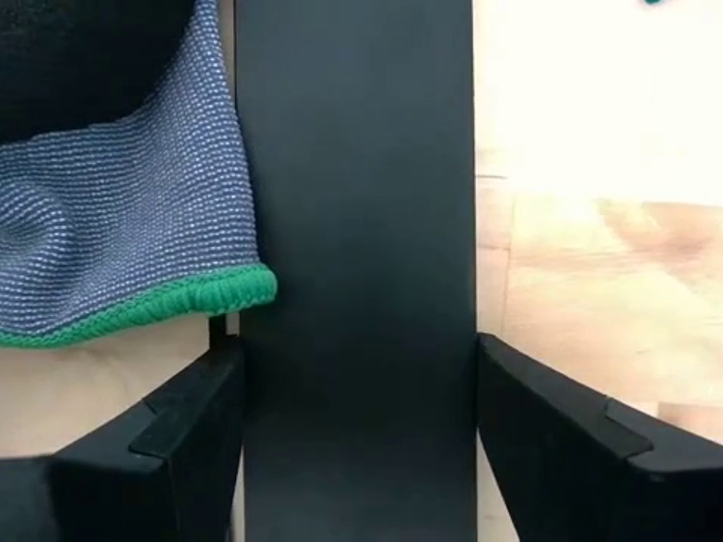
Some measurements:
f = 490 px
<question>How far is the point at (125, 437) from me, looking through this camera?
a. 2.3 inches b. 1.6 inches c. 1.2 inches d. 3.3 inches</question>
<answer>a. 2.3 inches</answer>
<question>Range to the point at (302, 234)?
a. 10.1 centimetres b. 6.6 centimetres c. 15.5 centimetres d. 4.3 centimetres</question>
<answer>a. 10.1 centimetres</answer>
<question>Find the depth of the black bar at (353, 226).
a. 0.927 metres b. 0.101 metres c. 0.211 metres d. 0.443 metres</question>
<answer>b. 0.101 metres</answer>
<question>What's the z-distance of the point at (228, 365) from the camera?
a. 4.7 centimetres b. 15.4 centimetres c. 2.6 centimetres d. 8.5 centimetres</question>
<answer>d. 8.5 centimetres</answer>
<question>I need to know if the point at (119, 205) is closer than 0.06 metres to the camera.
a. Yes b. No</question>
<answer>b. No</answer>
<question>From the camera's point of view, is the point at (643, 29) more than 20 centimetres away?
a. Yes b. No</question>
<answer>b. No</answer>
